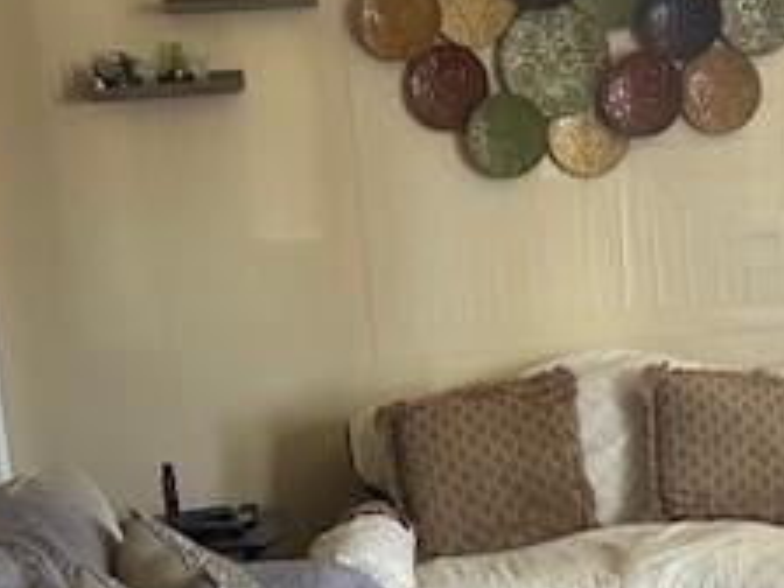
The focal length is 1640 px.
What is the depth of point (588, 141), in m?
4.39
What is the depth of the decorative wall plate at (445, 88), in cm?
432.4
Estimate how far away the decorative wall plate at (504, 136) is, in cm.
435.2
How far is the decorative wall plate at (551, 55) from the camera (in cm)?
431.6
